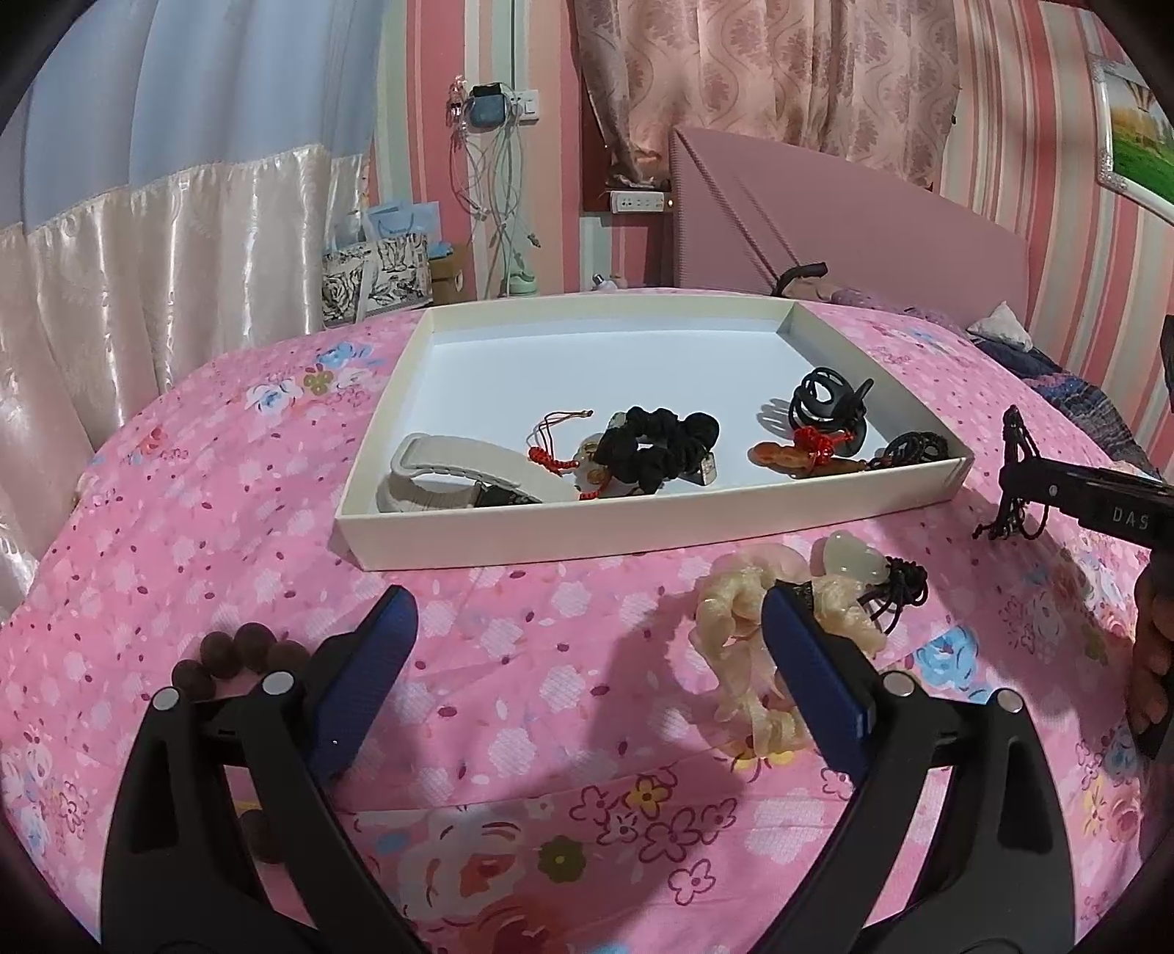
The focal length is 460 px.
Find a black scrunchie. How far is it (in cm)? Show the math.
Location: (679, 445)
Edge pixels: (618, 427), (701, 465)
Apparent size = √((701 − 618)² + (465 − 427)²) = 91 px
Real size ≈ 4.3 cm
Depth = focal length × real size / apparent size = 460 × 4.3 / 91 = 21.7 cm
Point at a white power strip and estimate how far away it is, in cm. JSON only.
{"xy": [625, 200], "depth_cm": 101.7}
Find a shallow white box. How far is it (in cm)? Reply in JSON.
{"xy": [483, 369], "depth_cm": 31.2}
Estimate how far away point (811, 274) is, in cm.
107.0
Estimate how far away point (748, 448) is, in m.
0.24
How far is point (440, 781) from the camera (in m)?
0.11
